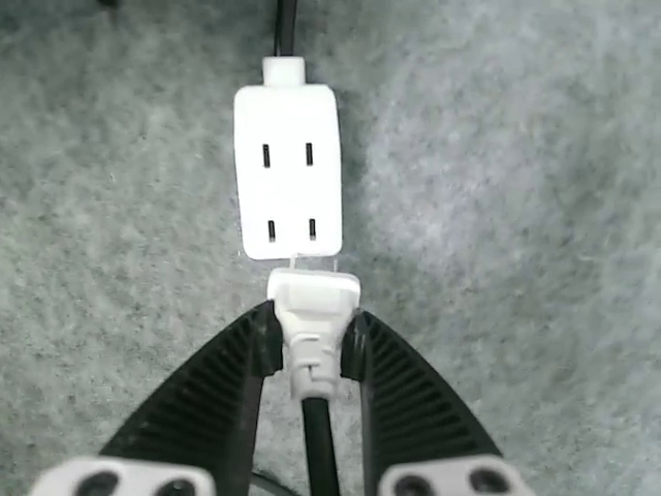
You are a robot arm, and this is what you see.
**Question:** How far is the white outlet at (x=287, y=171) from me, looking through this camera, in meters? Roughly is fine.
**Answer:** 0.13 meters

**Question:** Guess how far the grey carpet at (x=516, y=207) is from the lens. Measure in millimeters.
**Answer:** 162 millimeters

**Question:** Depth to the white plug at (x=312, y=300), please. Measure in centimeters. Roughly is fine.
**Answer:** 13 centimeters

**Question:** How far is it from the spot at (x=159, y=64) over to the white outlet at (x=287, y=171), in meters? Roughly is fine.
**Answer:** 0.05 meters

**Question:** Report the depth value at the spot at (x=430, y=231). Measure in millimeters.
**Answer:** 164 millimeters

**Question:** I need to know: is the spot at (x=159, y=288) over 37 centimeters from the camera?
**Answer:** nope

